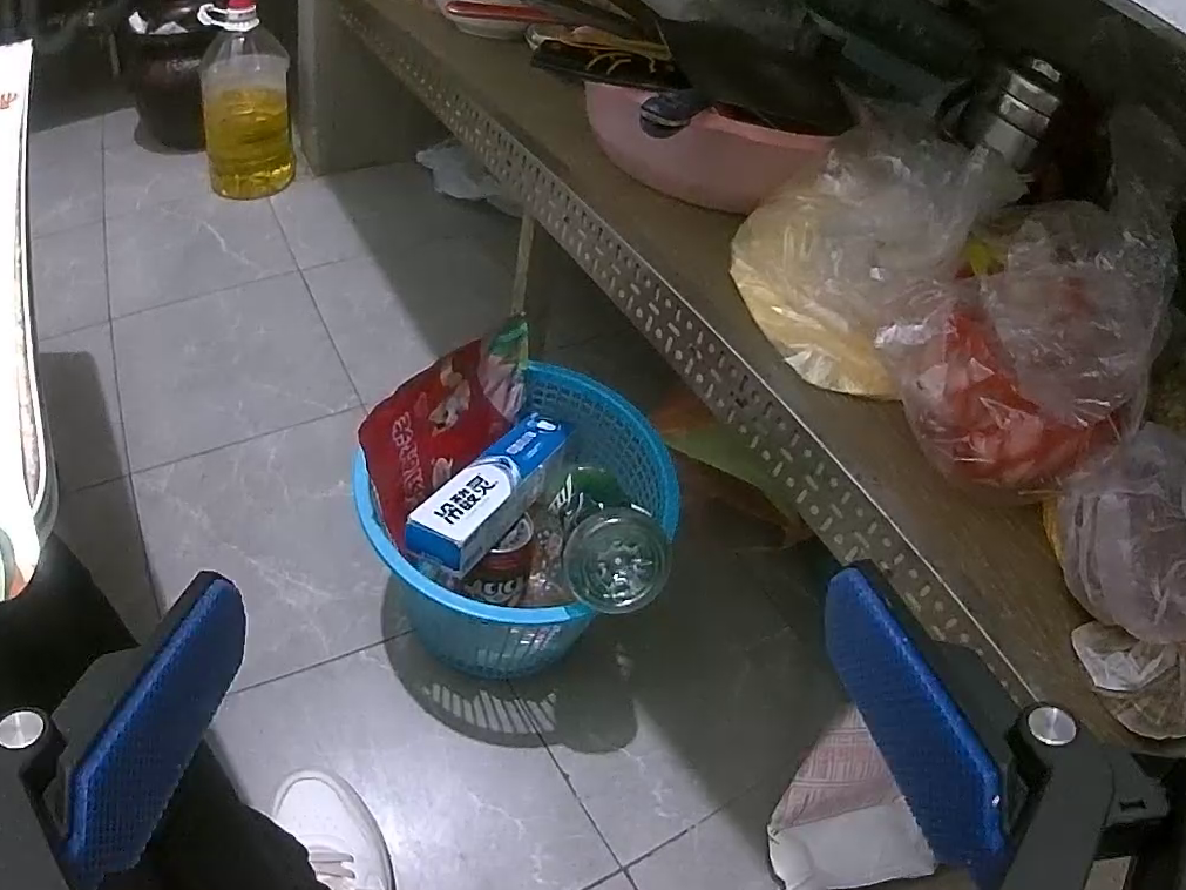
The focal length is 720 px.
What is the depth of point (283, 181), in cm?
120.0
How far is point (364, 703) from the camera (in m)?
0.61
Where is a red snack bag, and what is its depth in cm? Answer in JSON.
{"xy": [427, 425], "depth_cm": 54.4}
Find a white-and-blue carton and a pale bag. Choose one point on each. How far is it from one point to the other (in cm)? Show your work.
White-and-blue carton: at (492, 498), depth ≈ 53.2 cm
Pale bag: at (849, 813), depth ≈ 45.8 cm
Difference in the image plane ≈ 38.4 cm
Depth difference = 53.2 − 45.8 = 7.4 cm
Straight-line distance = √(difference in the image plane² + depth difference²) = √(38.4² + 7.4²) = 39.1 cm
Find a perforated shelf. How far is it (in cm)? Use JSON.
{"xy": [656, 296], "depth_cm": 51.4}
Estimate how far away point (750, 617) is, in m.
0.72
